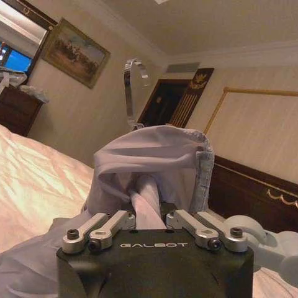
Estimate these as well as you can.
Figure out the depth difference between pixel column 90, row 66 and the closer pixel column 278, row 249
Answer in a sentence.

The range offset of pixel column 90, row 66 beyond pixel column 278, row 249 is 3.14 m.

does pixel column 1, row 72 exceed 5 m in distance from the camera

no

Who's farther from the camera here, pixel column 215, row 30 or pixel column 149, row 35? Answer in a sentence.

Measured from the camera, the farther of pixel column 215, row 30 and pixel column 149, row 35 is pixel column 149, row 35.

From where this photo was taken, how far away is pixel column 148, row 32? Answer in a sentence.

From where the picture was taken, pixel column 148, row 32 is about 3.67 m away.

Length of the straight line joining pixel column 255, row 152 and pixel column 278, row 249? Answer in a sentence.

A straight line from pixel column 255, row 152 to pixel column 278, row 249 would be 2.08 m long.

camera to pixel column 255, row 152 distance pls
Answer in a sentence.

The z-distance from the camera to pixel column 255, row 152 is 2.37 m.

